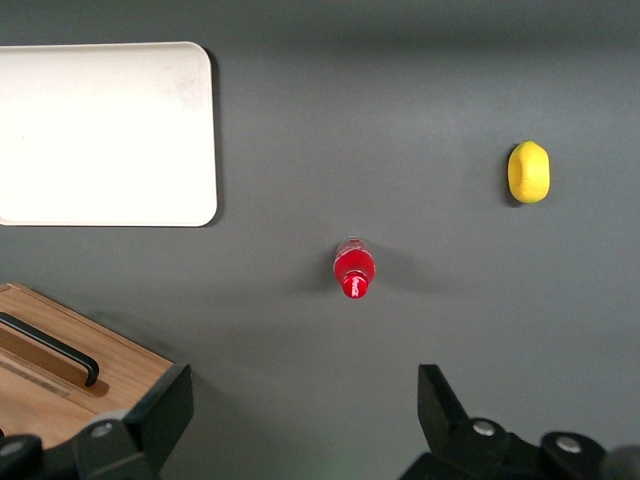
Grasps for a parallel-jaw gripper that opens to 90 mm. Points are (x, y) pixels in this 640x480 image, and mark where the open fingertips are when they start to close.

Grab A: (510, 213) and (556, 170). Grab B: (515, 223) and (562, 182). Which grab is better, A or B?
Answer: A

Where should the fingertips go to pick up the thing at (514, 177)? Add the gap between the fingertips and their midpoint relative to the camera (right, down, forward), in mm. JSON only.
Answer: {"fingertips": [[495, 180], [558, 164]], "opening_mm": 88, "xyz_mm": [283, -95, 538]}

